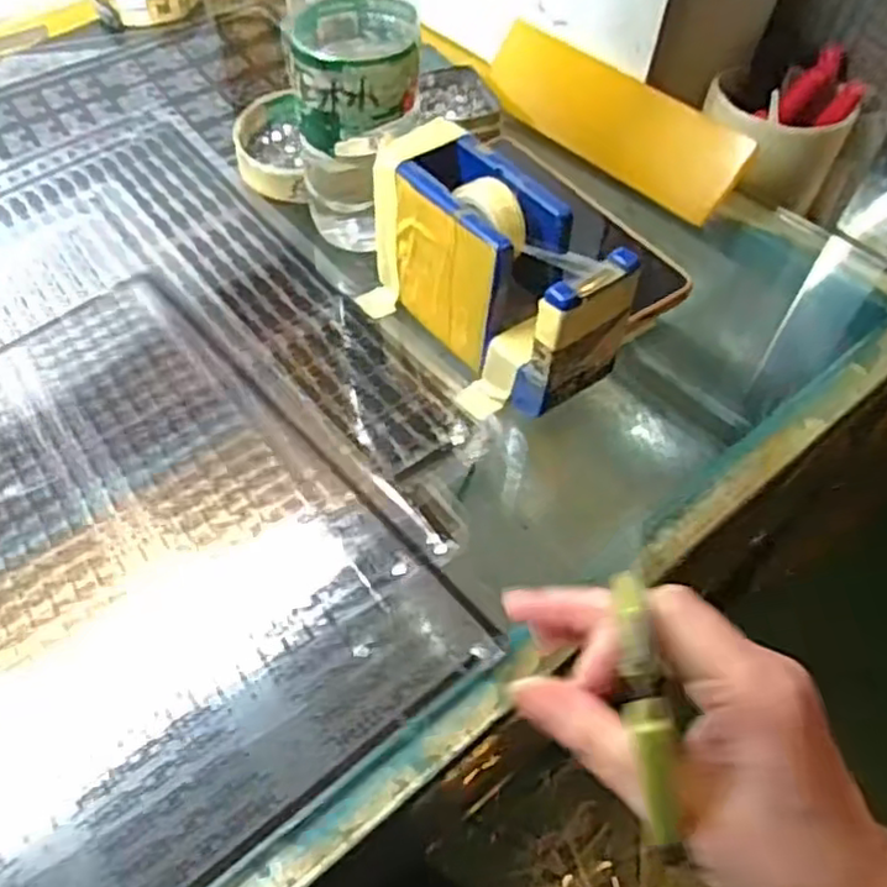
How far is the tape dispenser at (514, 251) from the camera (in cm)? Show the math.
Endpoints: (374, 158), (624, 340)
True size ≈ 14.8 cm
Apparent size = sqrt((624 - 374)^2 + (340 - 158)^2) = 309 px
Focal length ≈ 790 px
Distance from the camera = focal length * true size / apparent size = 790 * 14.8 / 309 = 37.8 cm
